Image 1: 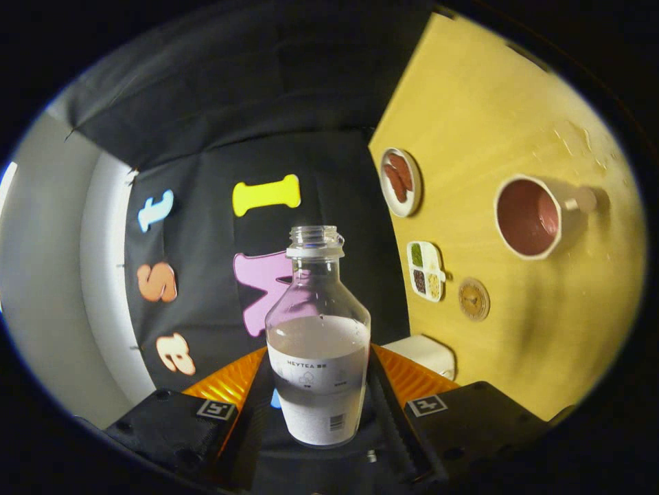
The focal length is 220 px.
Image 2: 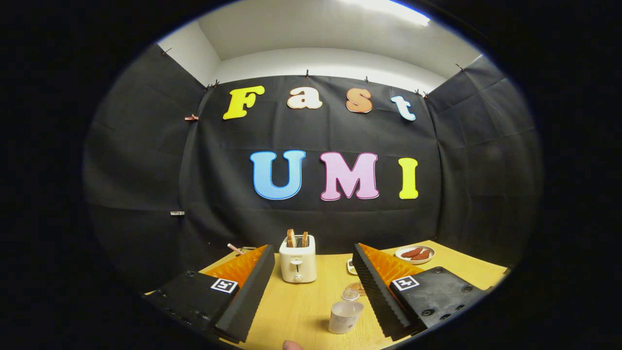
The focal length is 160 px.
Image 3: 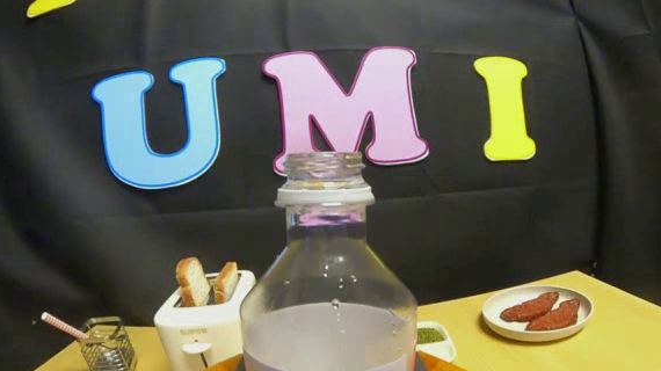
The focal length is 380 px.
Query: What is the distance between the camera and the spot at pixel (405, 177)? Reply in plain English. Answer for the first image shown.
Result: 23.4 inches.
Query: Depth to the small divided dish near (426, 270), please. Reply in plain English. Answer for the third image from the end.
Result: 21.9 inches, roughly.
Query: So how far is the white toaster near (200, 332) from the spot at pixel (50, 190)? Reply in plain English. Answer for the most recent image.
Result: Roughly 22.7 inches in a straight line.
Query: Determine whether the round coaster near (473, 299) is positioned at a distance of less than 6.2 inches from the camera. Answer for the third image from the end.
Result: No
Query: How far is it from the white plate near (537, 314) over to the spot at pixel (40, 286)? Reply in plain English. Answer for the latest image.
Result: Somewhere around 41.4 inches.
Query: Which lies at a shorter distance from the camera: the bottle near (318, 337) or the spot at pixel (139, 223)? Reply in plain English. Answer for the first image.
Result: the bottle near (318, 337)
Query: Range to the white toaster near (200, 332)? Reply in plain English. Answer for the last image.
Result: 15.6 inches.
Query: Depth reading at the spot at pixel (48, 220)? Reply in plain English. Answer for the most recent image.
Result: It's roughly 26.5 inches from the lens.
